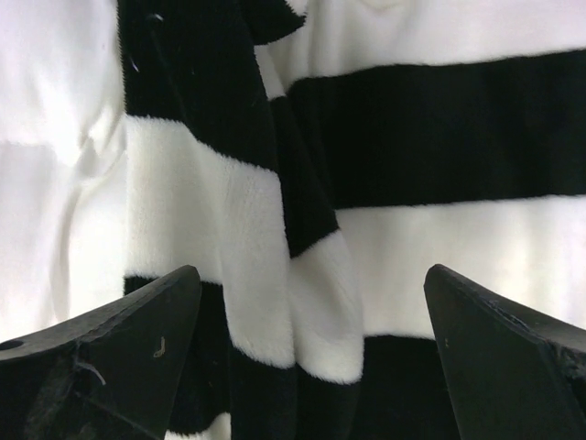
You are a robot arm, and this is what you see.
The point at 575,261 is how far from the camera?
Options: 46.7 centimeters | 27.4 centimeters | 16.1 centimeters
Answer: 16.1 centimeters
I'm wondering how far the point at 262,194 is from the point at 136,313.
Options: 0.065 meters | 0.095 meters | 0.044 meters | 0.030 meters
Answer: 0.065 meters
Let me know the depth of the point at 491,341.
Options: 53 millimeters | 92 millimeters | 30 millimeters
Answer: 92 millimeters
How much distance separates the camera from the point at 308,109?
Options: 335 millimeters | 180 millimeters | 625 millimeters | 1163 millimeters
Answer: 180 millimeters
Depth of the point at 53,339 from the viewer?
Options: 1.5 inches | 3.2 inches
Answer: 3.2 inches
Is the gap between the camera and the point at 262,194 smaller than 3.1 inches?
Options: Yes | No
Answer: No
